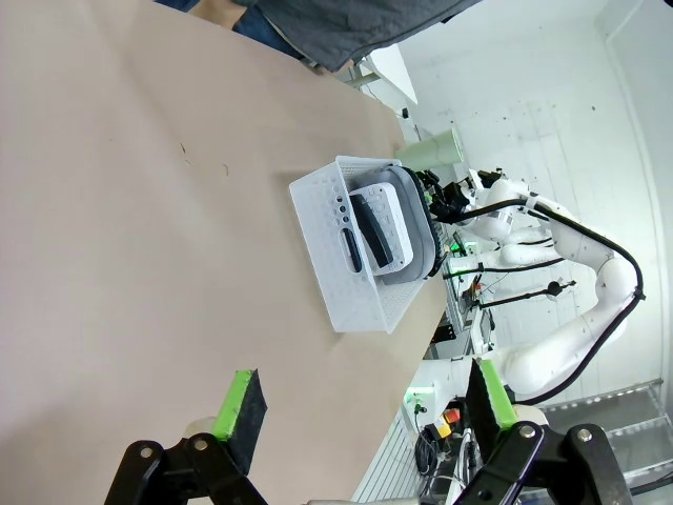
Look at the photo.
For the cup seen at (431, 153) versus the basket seen at (352, 300), the deeper object is the cup.
Between the cup seen at (431, 153) and the basket seen at (352, 300), the distance is 0.567 m.
Between the spot at pixel (633, 397) and the spot at pixel (15, 259), the lens is nearest to the spot at pixel (15, 259).
